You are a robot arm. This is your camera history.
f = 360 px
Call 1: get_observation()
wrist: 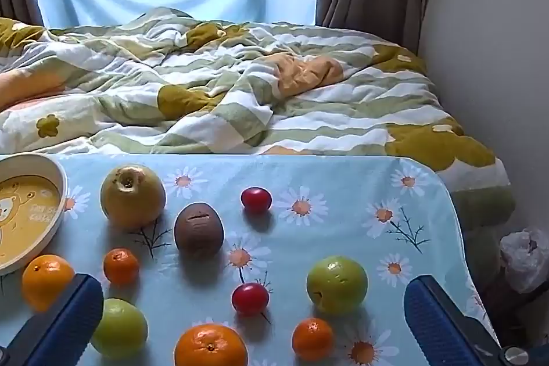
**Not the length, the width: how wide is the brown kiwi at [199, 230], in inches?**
2.0 inches

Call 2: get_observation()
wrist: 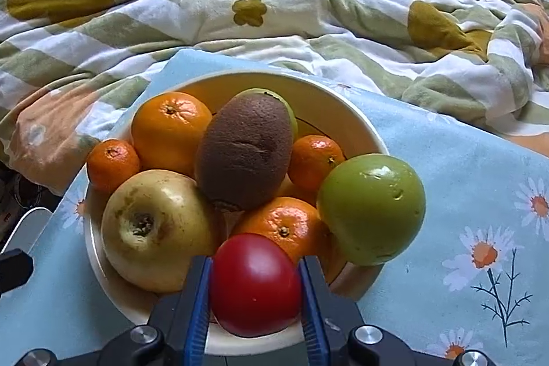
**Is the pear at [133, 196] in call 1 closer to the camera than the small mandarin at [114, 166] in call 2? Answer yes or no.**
no

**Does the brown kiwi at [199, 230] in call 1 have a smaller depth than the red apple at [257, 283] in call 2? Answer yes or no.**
no

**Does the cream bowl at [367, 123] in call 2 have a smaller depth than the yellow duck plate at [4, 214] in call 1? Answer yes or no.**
yes

